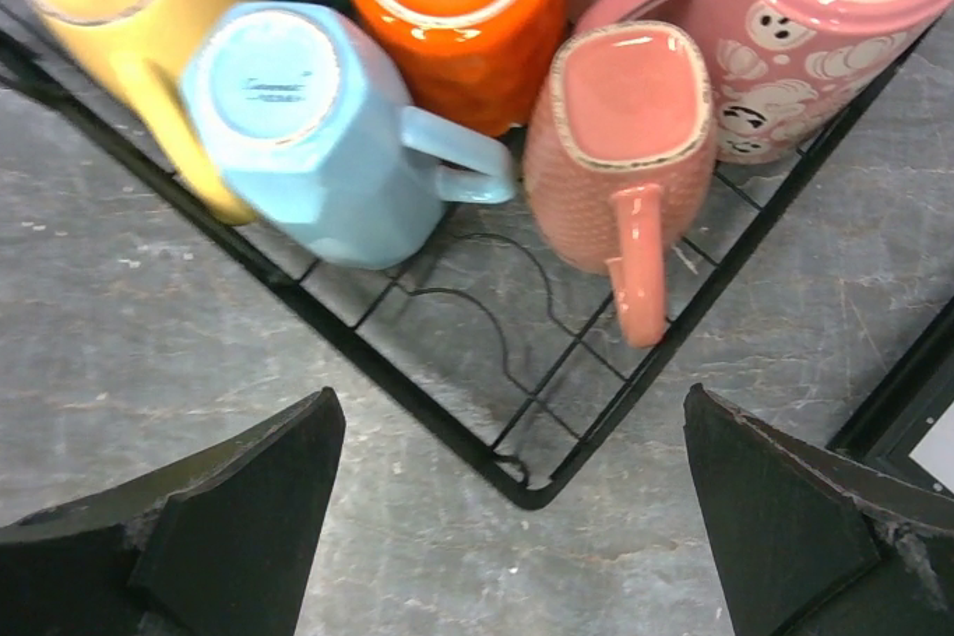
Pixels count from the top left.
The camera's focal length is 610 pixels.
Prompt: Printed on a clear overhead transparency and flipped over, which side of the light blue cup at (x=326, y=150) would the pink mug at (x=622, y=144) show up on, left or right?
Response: left

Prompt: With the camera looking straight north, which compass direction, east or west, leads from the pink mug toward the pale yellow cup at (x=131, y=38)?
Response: west

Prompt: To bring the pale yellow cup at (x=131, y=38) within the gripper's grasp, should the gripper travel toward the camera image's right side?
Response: no

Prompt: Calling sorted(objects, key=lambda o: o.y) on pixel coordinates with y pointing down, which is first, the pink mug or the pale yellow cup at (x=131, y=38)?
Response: the pale yellow cup

